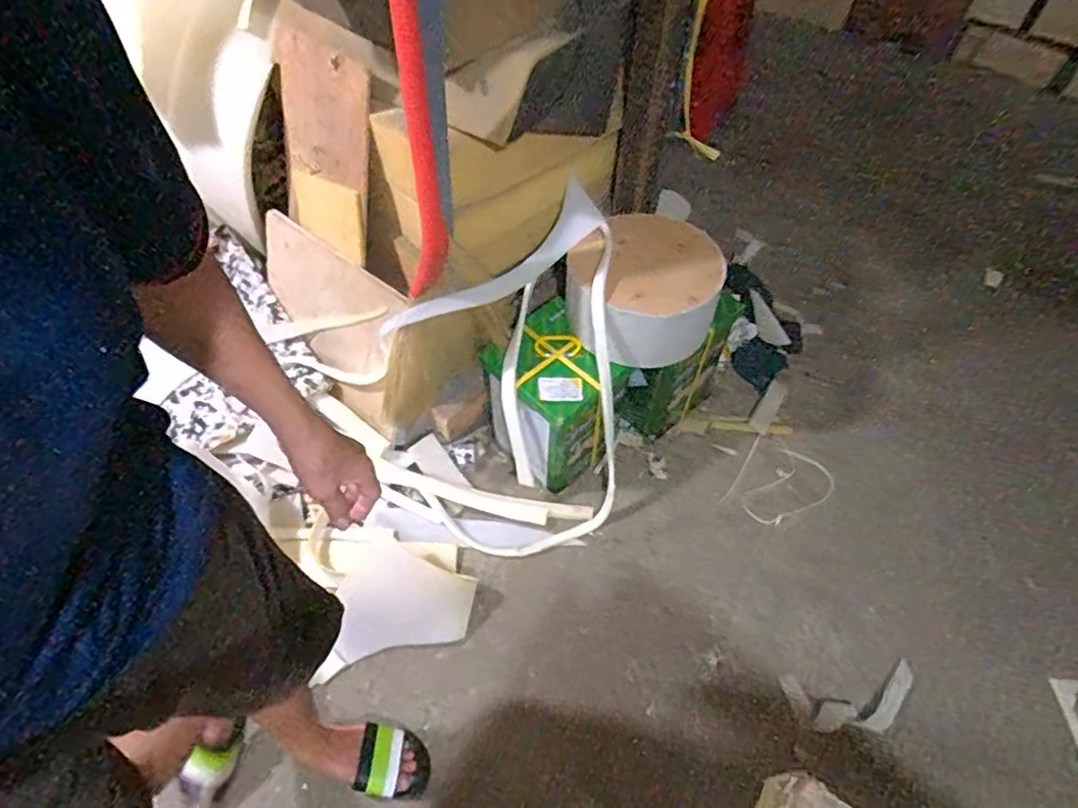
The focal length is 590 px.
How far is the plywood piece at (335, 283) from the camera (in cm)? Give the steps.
Endpoints: (266, 213), (404, 308)
True size ≈ 35.5 cm
Size in pixels = √((404 - 266)² + (308 - 213)²) = 168 px
Depth = focal length × true size / size in pixels = 590 × 35.5 / 168 = 124.7 cm
